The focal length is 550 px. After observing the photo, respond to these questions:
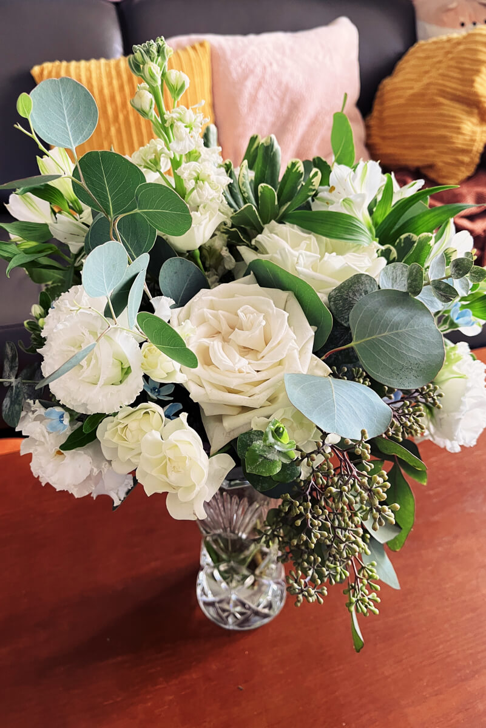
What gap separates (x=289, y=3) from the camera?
1.72 metres

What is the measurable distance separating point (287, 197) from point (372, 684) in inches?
19.2

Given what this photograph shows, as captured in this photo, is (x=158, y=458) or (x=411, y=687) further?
(x=411, y=687)

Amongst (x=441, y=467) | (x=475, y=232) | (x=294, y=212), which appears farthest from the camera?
(x=475, y=232)

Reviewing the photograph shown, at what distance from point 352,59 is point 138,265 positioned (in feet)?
5.24

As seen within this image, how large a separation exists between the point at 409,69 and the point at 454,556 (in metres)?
1.49

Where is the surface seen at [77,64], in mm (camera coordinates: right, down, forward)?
(-441, -802, 1459)

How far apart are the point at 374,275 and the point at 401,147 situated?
1.35 m

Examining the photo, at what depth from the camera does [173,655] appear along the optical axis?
585mm

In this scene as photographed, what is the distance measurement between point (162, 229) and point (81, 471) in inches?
7.4

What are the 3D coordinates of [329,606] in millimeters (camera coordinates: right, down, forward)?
(99, 278, 624)

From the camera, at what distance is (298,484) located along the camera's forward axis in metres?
0.43

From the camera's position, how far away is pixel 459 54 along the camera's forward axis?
58.9 inches

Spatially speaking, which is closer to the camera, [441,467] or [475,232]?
[441,467]

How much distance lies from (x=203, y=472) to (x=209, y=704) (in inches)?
12.2

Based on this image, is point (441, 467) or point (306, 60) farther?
point (306, 60)

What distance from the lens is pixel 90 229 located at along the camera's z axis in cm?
39

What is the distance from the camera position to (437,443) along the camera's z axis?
1.75 ft

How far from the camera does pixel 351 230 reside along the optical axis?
1.44ft

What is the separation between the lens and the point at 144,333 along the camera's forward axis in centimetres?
35

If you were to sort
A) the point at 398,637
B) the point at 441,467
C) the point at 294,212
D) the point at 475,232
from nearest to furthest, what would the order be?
the point at 294,212, the point at 398,637, the point at 441,467, the point at 475,232

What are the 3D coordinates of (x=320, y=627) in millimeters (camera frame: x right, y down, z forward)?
(86, 291, 603)

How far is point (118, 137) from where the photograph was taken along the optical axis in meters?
1.44
